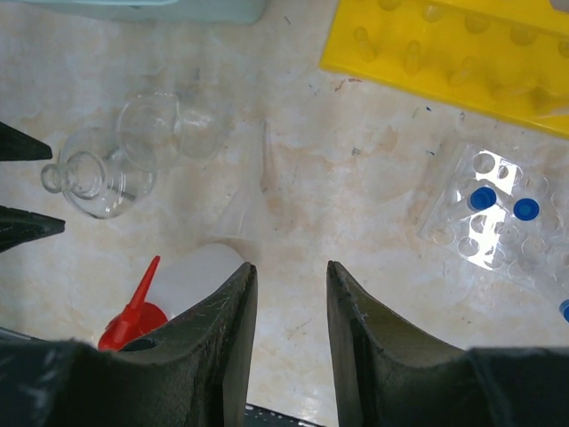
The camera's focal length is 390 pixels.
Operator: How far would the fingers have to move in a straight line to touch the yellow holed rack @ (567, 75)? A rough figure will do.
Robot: roughly 10 in
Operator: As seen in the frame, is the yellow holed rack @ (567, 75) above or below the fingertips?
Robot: above
